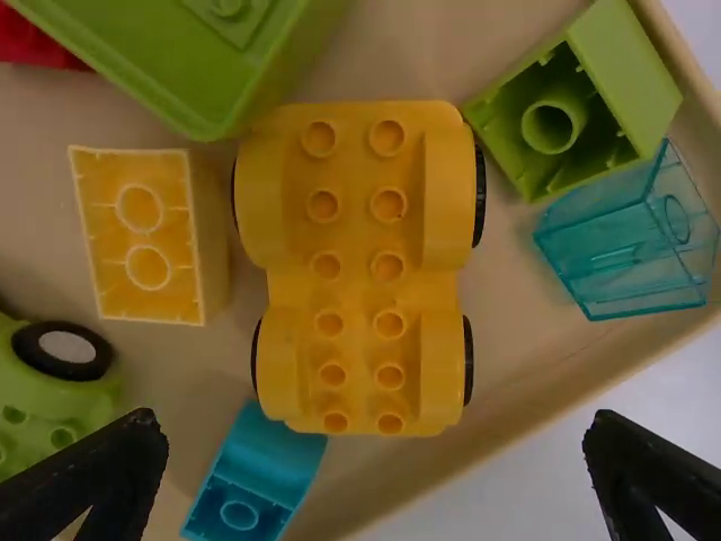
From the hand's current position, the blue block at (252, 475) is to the left.
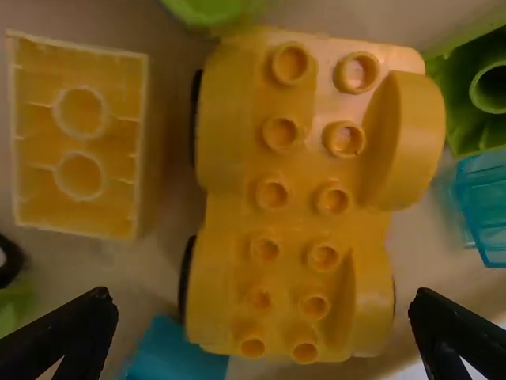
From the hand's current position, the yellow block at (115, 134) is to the left.
